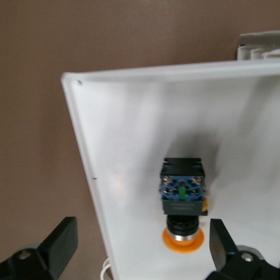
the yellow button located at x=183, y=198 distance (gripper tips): 1.6 in.
